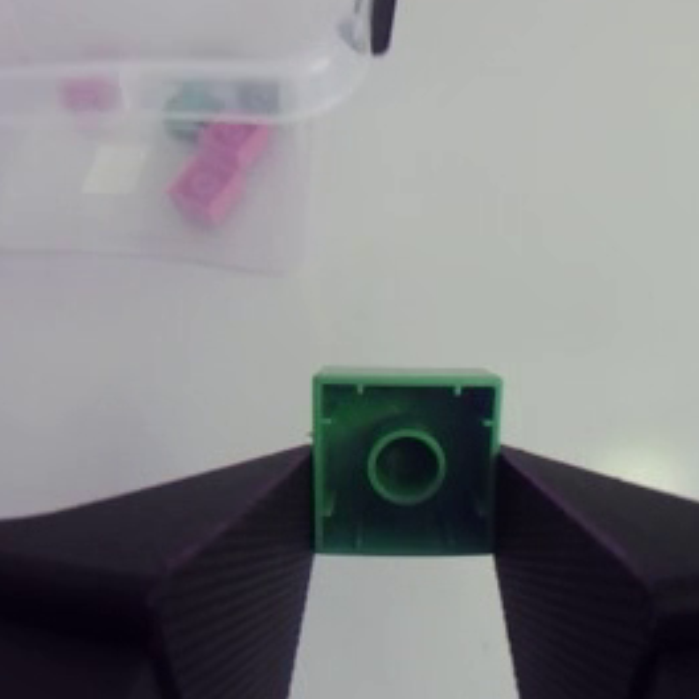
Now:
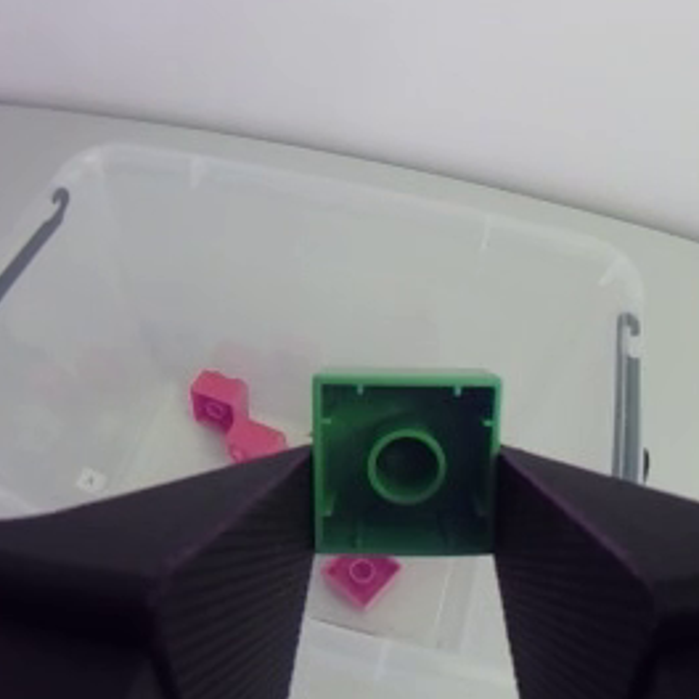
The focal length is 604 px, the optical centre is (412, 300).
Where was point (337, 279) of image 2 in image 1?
out of view
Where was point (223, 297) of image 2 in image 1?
out of view
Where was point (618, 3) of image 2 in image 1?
out of view
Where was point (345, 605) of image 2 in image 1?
[204, 231]
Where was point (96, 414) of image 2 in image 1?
out of view
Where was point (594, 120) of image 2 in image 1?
out of view
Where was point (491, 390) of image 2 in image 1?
on the gripper
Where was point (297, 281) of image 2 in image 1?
out of view
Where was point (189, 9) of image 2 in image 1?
out of view
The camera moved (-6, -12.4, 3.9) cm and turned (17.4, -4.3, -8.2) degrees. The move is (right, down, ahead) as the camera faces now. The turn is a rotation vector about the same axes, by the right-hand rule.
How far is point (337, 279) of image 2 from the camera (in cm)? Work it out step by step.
In image 1: out of view, so can't triangulate
Depth ≈ 29.6 cm
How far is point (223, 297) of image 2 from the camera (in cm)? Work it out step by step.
In image 1: out of view, so can't triangulate
Depth ≈ 32.3 cm
